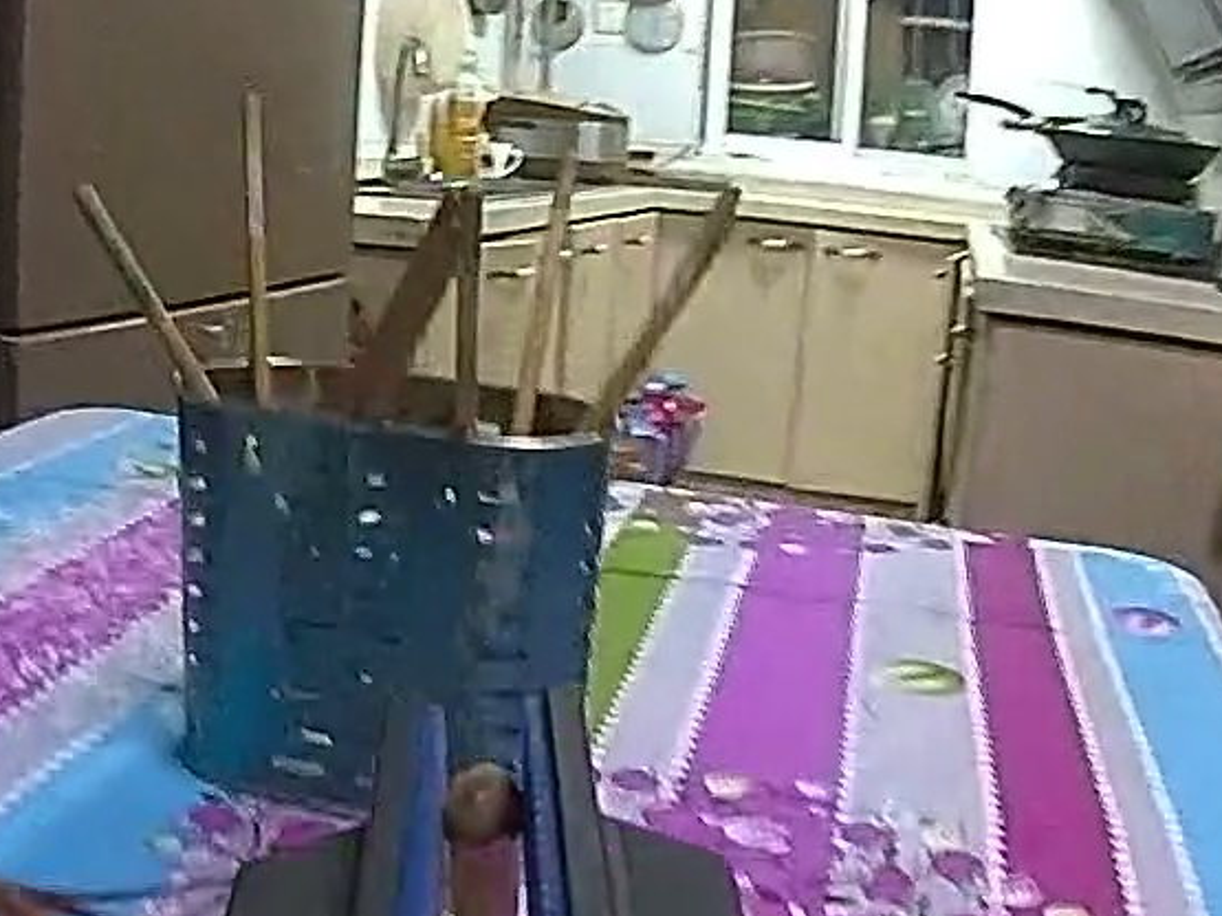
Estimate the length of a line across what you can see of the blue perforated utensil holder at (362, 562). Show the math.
True size ≈ 14.0 cm
Opposite edges: (183, 596), (593, 590)
Size in pixels = √((593 − 183)² + (596 − 590)²) = 410 px
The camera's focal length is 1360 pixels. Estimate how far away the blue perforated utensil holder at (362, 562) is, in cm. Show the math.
Distance from the camera = focal length × true size / size in pixels = 1360 × 14.0 / 410 = 46.4 cm
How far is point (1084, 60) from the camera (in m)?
3.254
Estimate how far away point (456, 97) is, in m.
3.322
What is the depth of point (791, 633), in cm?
63.4
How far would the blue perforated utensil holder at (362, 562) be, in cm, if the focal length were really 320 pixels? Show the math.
Distance from the camera = focal length × true size / size in pixels = 320 × 14.0 / 410 = 10.9 cm
